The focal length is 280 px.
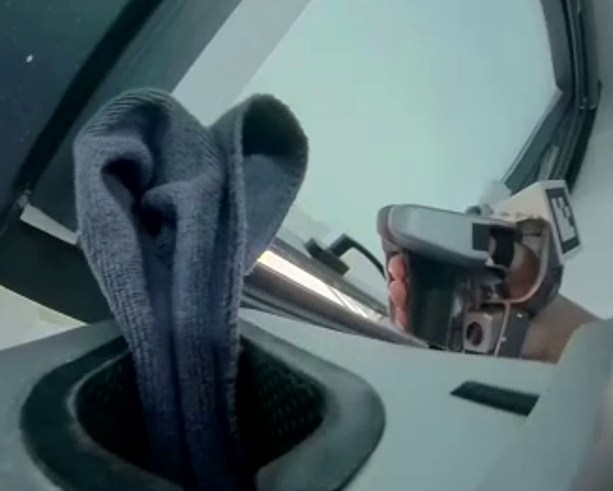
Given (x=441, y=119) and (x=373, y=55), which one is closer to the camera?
(x=373, y=55)

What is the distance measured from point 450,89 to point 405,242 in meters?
0.411

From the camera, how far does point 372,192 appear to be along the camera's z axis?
516 mm

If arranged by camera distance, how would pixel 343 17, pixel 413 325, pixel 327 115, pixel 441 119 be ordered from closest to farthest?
pixel 413 325 < pixel 343 17 < pixel 327 115 < pixel 441 119

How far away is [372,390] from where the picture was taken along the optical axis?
6.7cm

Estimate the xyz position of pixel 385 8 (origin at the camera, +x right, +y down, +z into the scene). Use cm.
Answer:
(13.4, -30.2, 31.8)

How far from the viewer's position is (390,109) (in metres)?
0.427

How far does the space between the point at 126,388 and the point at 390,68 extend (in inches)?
18.30

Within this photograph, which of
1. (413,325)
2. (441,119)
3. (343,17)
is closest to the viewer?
(413,325)

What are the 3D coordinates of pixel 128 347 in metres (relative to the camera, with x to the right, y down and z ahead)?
(-0.045, 0.031, 0.068)

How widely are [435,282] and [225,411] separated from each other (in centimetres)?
18.2

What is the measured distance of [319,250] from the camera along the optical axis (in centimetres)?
49.1

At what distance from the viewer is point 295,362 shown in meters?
0.076

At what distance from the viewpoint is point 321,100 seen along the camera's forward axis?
362mm

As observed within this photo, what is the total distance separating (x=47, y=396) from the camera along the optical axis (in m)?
0.044

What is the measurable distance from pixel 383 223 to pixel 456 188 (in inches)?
20.00

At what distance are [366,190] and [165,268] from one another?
0.465 meters

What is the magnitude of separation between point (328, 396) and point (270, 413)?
0.090 feet

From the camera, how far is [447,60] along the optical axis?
0.421 metres

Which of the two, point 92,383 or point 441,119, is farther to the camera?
point 441,119

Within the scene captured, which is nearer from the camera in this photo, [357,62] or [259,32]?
[259,32]

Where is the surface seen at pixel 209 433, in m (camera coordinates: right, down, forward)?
(-0.025, 0.059, 0.081)

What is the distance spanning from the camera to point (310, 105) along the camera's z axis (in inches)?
14.10
